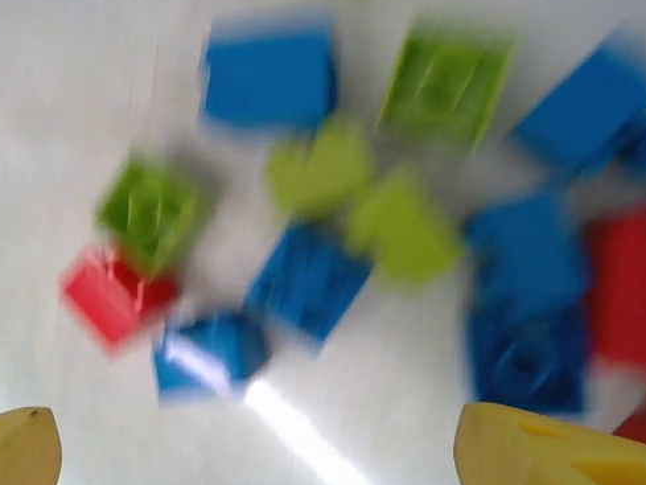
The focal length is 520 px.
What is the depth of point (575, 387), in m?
0.15
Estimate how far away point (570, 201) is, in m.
0.17
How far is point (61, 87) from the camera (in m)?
0.22
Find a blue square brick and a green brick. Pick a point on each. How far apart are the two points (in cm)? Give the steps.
Blue square brick: pixel (572, 130), depth ≈ 13.9 cm
Green brick: pixel (152, 212), depth ≈ 18.7 cm
Difference across the image ≈ 12.4 cm
Depth difference = 18.7 − 13.9 = 4.8 cm
Total distance = √(difference across the image² + depth difference²) = √(12.4² + 4.8²) = 13.3 cm
